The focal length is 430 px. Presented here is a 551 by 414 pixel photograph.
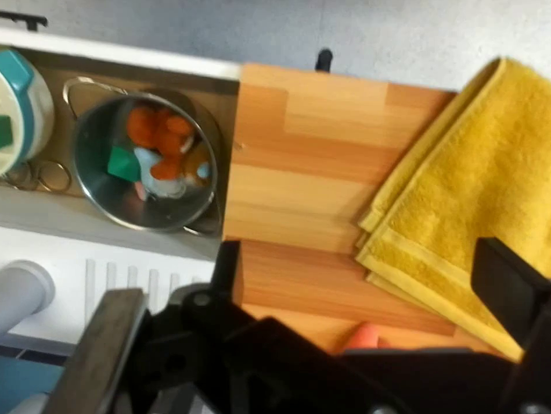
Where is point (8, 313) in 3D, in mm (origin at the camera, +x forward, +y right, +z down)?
(333, -205, 82)

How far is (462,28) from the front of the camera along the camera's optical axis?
792 millimetres

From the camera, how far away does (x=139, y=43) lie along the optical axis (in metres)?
0.873

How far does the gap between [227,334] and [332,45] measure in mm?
818

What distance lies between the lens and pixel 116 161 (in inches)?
15.93

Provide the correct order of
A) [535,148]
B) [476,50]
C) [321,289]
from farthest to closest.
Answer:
1. [476,50]
2. [321,289]
3. [535,148]

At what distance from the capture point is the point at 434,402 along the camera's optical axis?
0.257 ft

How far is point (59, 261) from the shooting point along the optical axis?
14.43 inches

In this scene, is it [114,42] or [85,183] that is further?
[114,42]

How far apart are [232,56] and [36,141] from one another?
1.766 feet

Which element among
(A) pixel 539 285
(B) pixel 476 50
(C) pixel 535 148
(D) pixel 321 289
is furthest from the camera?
(B) pixel 476 50

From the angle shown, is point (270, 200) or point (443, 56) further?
point (443, 56)

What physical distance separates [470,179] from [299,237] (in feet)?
0.435

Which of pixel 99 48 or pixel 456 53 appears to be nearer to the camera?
pixel 99 48

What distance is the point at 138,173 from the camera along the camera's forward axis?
411 mm

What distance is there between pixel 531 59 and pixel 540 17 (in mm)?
74

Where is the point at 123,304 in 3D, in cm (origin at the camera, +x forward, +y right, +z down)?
(10.7, -3.8, 2.4)

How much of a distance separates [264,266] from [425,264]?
0.126m

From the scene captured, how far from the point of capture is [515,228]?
297 mm

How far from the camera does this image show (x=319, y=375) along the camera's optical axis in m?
0.079

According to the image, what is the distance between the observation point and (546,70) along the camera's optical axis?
79.4cm

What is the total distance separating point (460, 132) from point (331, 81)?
9.6 cm

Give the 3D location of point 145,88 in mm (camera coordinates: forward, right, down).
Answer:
(404, -122, -111)
